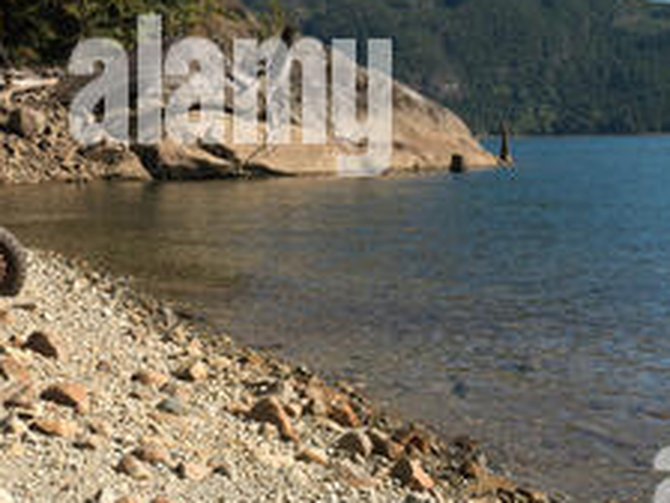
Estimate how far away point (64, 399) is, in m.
6.34
